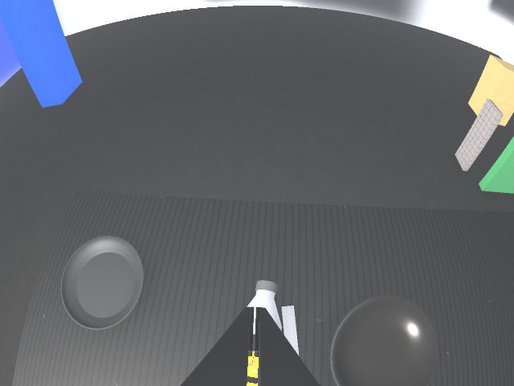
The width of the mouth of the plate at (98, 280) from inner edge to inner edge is 165 mm.
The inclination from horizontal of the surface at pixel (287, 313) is 0 deg.
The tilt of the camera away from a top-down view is 37 deg.
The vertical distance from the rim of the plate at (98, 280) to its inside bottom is 18 mm.
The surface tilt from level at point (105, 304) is 0 deg.
